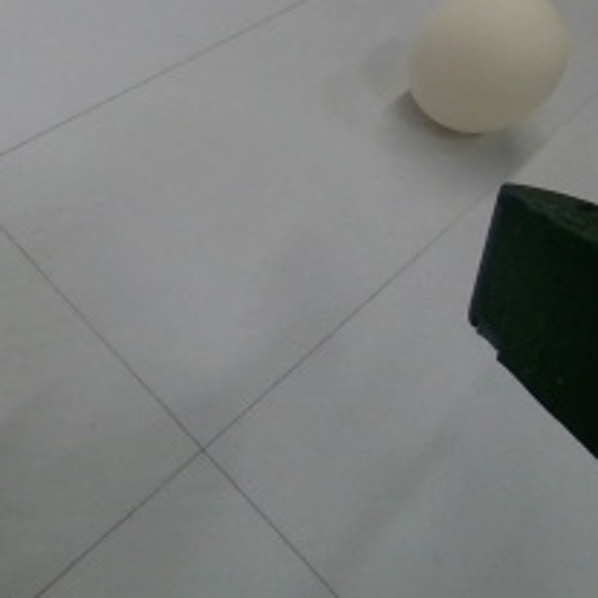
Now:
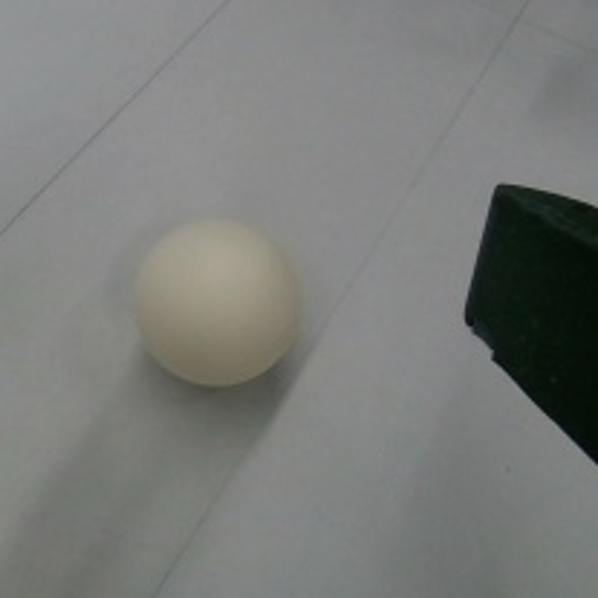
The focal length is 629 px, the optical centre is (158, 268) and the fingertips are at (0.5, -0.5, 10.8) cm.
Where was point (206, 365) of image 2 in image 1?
[472, 101]
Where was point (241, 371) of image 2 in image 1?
[501, 113]
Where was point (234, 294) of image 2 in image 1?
[516, 35]
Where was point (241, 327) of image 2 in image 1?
[517, 66]
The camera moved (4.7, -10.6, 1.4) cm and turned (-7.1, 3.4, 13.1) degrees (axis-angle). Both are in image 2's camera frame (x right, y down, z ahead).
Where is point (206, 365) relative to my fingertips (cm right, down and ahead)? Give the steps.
In image 1: (472, 101)
Lens distortion: small
Without the rotation = (472, 101) rotated by (7.1, -3.4, -13.1) degrees = (385, -45)
Parallax in y = -45 - 365 = -410 px
Pixels from centre = -45 - 268 = -313 px
Depth = (focal length * move down - pixels from centre * move ahead) / parallax = (629 * (-10.6) - (-313) * 1.4) / (-410) = (-6667.4 - (-438.2)) / (-410) = -6229.2 / (-410) = 15.2 cm
Right of the camera = (x - centre x) * depth / focal length = (206 - 158) * 15.2 / 629 = 1.2 cm
Down from the camera = (y - centre y) * depth / focal length = (365 - 268) * 15.2 / 629 = 2.3 cm
From the fingertips = (right, down, depth) - fingertips = (1.2, 2.3, 15.2) - (0.5, -0.5, 10.8) = (0.7, 2.8, 4.4) cm
Between the fingers? no
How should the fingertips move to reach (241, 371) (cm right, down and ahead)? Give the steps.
In image 1: (501, 113)
Lens distortion: small
Without the rotation = (501, 113) rotated by (7.1, -3.4, -13.1) degrees = (416, -39)
Parallax in y = -39 - 371 = -410 px
Pixels from centre = -39 - 268 = -307 px
Depth = (focal length * move down - pixels from centre * move ahead) / parallax = (629 * (-10.6) - (-307) * 1.4) / (-410) = (-6667.4 - (-429.8)) / (-410) = -6237.6 / (-410) = 15.2 cm
Right of the camera = (x - centre x) * depth / focal length = (241 - 158) * 15.2 / 629 = 2.0 cm
Down from the camera = (y - centre y) * depth / focal length = (371 - 268) * 15.2 / 629 = 2.5 cm
From the fingertips = (right, down, depth) - fingertips = (2.0, 2.5, 15.2) - (0.5, -0.5, 10.8) = (1.5, 3.0, 4.4) cm
Between the fingers? no
